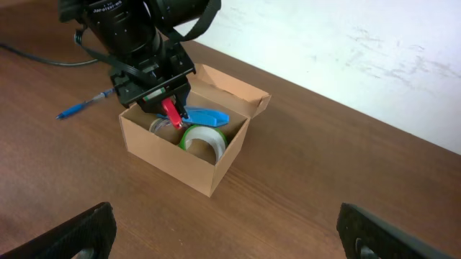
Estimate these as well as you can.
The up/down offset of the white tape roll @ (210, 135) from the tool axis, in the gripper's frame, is 5.2 inches down.
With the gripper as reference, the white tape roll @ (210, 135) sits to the left.
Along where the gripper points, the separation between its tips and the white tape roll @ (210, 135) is 13.5 inches.
